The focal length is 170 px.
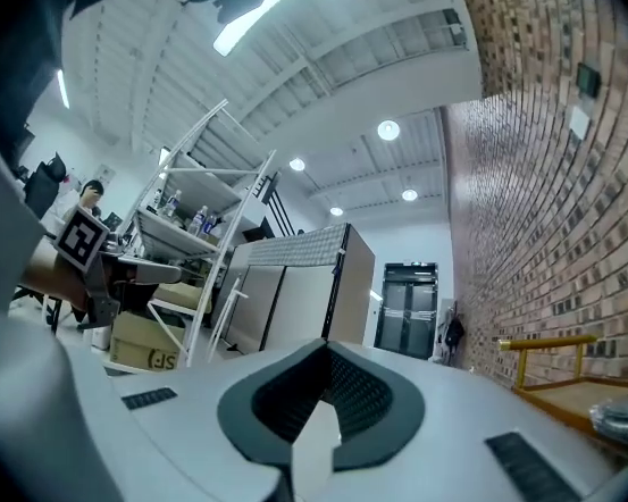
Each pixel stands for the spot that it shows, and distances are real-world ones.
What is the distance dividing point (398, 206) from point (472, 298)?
5.397 meters

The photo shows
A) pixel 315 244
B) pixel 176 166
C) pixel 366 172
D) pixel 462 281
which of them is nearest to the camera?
pixel 176 166

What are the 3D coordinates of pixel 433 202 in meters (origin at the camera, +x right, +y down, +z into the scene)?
(4.543, -1.894, 5.598)

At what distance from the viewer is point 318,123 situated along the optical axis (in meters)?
1.547

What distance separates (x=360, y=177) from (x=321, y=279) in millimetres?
5465

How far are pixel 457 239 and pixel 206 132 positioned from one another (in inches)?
205.37

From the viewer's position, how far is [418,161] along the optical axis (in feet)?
15.145

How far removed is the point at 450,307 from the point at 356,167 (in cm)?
516.7

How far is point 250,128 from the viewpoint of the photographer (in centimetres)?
208.6

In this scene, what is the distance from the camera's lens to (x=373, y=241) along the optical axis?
6.677 meters

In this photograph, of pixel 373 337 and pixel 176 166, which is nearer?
pixel 176 166

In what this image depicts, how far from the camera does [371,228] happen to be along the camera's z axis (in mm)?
6936

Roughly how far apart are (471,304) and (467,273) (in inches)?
28.14

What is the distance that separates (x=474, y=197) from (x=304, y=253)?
2.454m

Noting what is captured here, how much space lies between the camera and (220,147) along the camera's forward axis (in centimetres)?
128.3

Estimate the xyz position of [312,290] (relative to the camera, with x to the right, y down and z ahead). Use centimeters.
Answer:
(-1.5, 40.8, 175.6)

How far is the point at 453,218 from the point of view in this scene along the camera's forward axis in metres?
3.948

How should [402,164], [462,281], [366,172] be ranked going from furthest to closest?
[366,172] > [402,164] > [462,281]

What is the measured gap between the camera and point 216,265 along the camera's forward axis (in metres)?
1.000

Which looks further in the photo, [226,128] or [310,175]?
[310,175]

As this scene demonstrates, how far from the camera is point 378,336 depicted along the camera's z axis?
5.128 metres

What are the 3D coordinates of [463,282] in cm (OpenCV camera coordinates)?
(301.5, 62.2, 271.5)

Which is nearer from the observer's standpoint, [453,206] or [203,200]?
[203,200]
